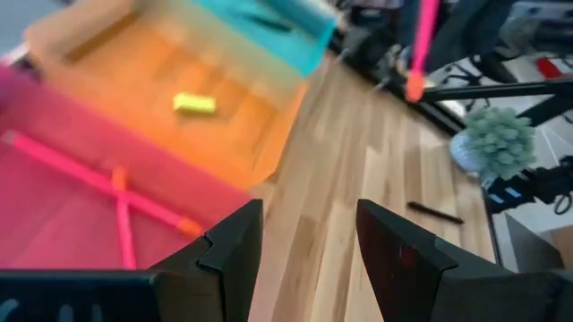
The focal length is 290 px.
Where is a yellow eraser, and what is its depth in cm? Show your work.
Position in the image: (188, 102)
Edges: (173, 101), (214, 104)
Apparent size = sqrt((214 - 173)^2 + (104 - 101)^2) = 41 px
Actual size: about 5.0 cm
Depth = focal length * actual size / apparent size = 290 * 5.0 / 41 = 35.4 cm
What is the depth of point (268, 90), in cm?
43.9
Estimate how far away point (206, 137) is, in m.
0.360
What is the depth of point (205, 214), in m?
0.313
